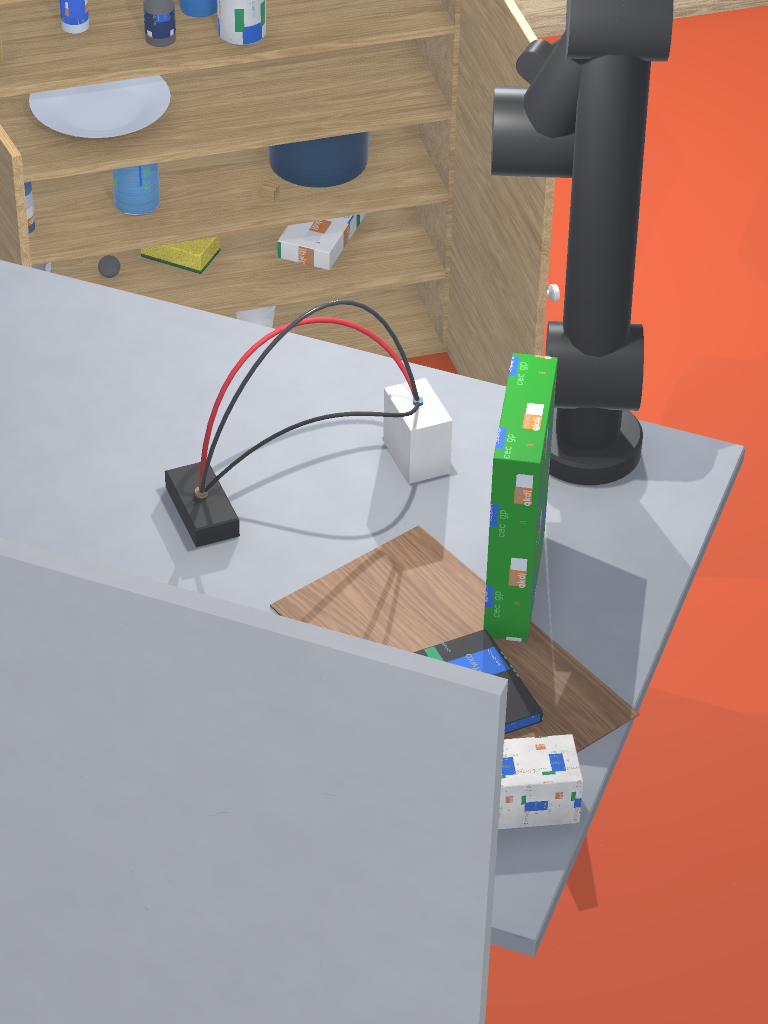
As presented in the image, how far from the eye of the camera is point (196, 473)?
3.259m

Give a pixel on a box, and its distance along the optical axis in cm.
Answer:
(519, 496), 294.3 cm

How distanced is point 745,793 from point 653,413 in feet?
2.780

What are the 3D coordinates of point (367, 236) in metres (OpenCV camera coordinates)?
(-0.028, -0.468, 4.535)

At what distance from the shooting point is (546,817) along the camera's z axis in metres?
2.883

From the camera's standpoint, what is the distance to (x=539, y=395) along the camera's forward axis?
2.991m

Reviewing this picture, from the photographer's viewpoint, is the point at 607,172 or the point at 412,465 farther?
the point at 412,465

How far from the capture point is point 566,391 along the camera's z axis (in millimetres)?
3216

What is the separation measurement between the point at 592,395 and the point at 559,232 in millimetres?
1668

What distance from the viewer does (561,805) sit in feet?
9.424

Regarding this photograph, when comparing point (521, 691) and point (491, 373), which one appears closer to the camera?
point (521, 691)

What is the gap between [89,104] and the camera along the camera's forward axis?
4242mm

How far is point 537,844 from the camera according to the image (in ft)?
9.426

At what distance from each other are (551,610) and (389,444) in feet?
1.108

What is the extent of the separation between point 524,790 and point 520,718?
0.493 feet

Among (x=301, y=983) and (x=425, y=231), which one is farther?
(x=425, y=231)

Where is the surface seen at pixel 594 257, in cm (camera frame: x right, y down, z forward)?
(24.7, -29.9, 313.5)

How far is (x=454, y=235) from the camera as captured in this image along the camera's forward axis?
439.9cm
